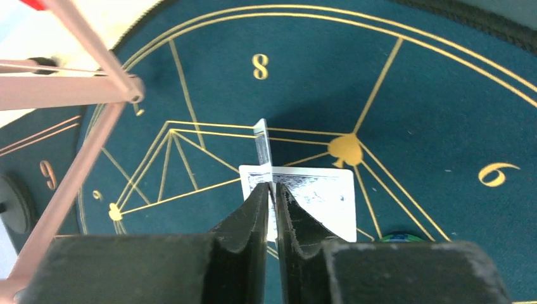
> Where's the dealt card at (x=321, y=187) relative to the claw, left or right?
Right
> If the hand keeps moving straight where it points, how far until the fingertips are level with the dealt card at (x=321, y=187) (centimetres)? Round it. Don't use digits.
Three centimetres
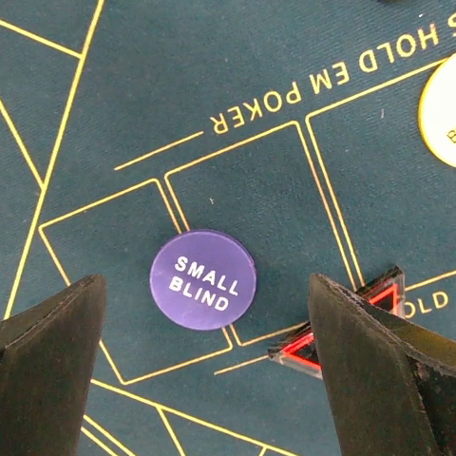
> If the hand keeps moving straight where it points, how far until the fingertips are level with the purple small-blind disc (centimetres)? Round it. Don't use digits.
Three centimetres
